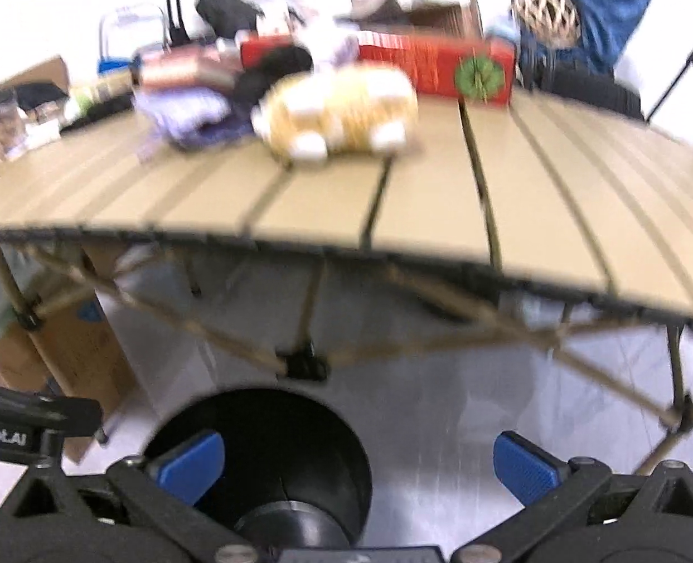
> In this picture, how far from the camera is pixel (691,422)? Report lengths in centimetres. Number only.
29.1
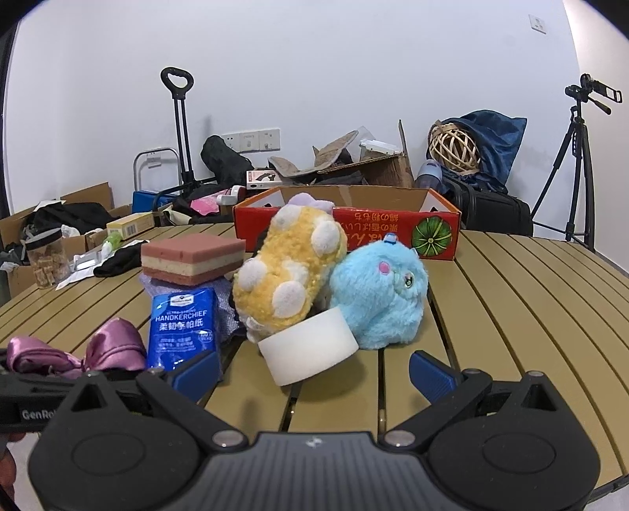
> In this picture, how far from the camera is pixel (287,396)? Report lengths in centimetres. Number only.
18.7
